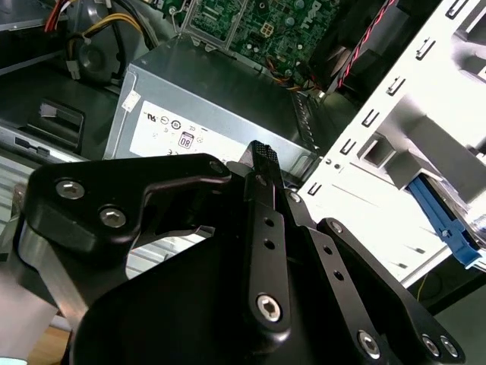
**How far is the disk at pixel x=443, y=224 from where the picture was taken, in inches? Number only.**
11.5

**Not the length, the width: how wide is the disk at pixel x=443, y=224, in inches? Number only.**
0.8

